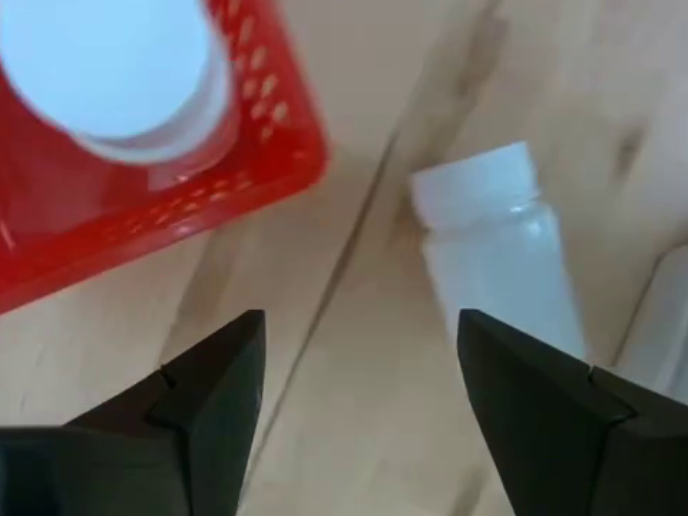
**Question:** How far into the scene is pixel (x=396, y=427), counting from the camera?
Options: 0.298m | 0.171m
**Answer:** 0.171m

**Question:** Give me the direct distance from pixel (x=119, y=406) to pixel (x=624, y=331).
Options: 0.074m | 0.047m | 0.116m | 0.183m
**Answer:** 0.183m

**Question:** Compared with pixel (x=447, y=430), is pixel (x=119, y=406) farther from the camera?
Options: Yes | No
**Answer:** No

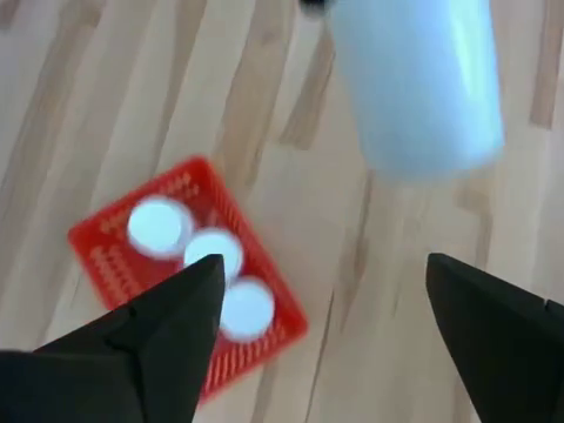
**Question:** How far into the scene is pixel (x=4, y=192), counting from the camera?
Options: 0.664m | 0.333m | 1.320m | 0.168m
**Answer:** 0.333m

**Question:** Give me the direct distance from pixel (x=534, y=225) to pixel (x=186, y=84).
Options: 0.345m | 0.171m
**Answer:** 0.345m

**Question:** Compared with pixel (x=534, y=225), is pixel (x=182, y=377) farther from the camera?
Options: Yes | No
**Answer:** No

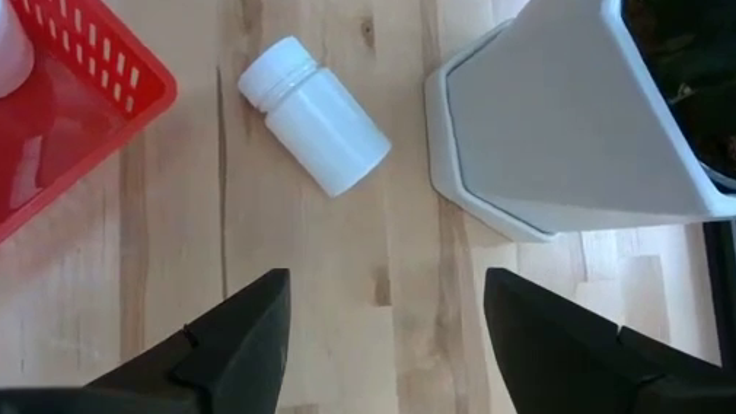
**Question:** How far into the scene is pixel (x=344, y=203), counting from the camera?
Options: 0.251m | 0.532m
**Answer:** 0.251m

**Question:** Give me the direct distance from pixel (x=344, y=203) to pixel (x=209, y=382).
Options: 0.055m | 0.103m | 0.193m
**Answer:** 0.193m

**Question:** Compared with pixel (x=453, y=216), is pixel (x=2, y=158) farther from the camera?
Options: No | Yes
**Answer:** No

